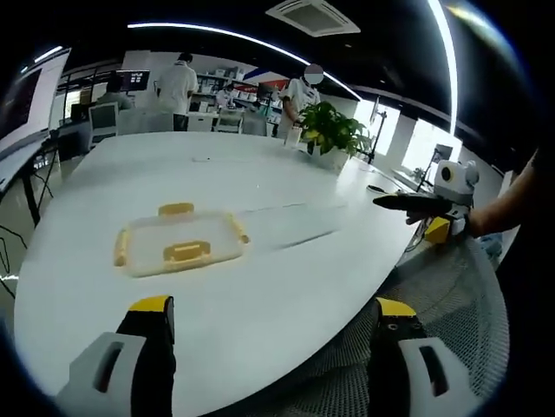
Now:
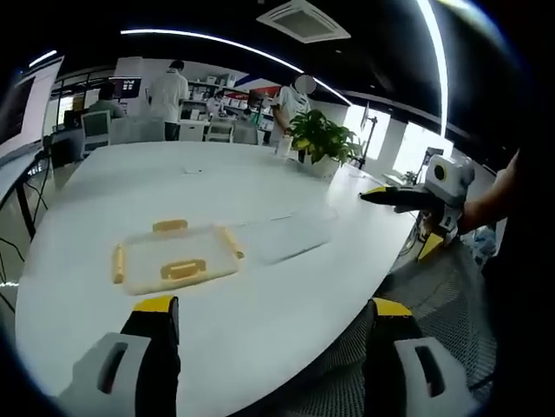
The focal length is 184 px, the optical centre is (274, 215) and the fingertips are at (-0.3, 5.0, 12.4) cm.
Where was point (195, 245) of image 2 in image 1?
[201, 228]
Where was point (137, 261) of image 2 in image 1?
[141, 244]
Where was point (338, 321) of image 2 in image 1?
[344, 315]
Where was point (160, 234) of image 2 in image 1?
[166, 217]
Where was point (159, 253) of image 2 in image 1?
[163, 235]
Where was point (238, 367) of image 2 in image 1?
[238, 358]
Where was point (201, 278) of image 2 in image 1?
[205, 261]
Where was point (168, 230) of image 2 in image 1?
[174, 214]
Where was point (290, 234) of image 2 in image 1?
[298, 222]
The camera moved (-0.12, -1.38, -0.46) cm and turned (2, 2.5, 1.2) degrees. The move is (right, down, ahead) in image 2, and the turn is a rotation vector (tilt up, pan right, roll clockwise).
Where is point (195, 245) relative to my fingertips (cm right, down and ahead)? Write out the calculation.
In image 1: (201, 228)
Lens distortion: small
Corrected for the turn = (201, 228) rotated by (-2, -2.5, -1.2) degrees = (192, 236)
Parallax in y = 236 - 245 = -9 px, too small to triangulate
Depth ~ 27.9 cm
Right of the camera ~ -12.9 cm
Down from the camera ~ 4.9 cm
From the fingertips = (right, down, depth) - fingertips = (-12.9, 4.9, 27.9) - (-0.3, 5.0, 12.4) = (-12.6, -0.1, 15.5) cm
Between the fingers? no
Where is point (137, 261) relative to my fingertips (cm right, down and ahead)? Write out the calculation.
In image 1: (141, 244)
Lens distortion: too large to triangulate
Depth ~ 20.8 cm
Right of the camera ~ -20.1 cm
Down from the camera ~ 6.8 cm
From the fingertips = (right, down, depth) - fingertips = (-20.1, 6.8, 20.8) - (-0.3, 5.0, 12.4) = (-19.8, 1.8, 8.4) cm
Between the fingers? no
